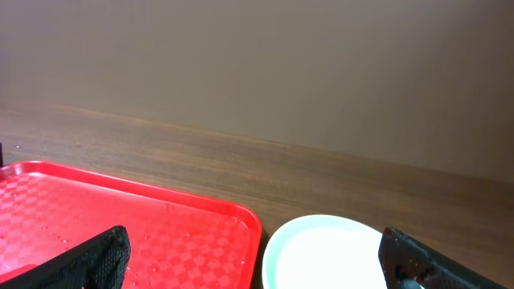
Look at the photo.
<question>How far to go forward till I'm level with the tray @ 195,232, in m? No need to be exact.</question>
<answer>0.19 m</answer>
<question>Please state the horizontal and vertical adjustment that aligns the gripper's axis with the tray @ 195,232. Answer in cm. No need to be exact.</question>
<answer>8 cm left, 17 cm down</answer>
